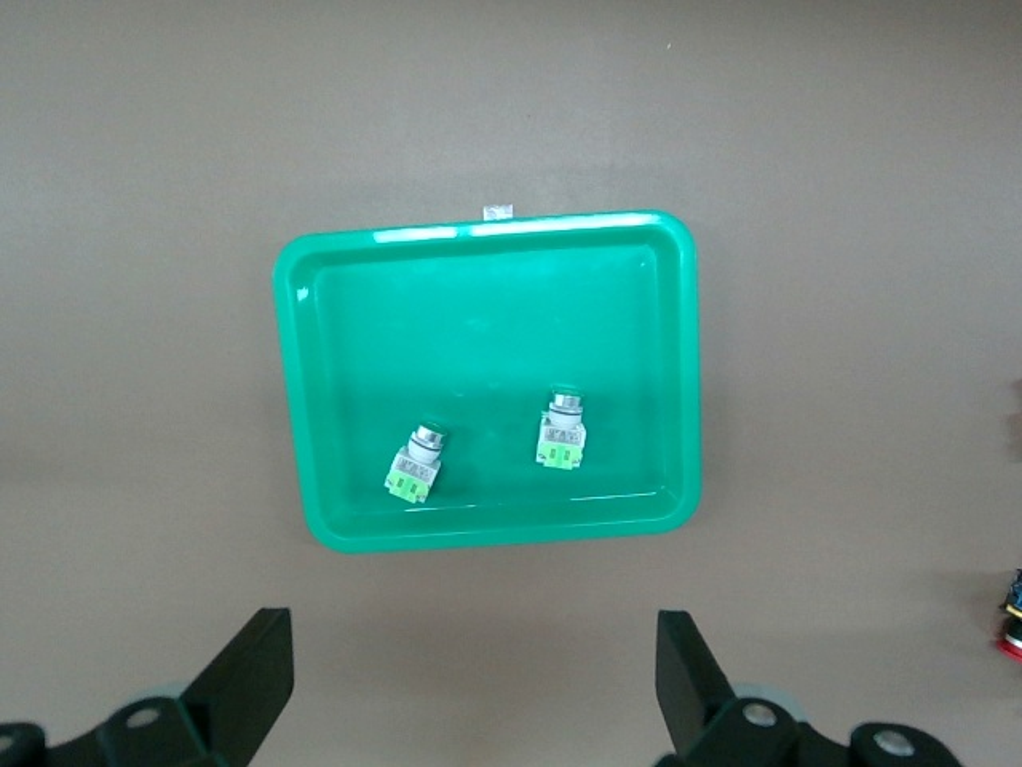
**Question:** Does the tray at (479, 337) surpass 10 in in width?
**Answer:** Yep.

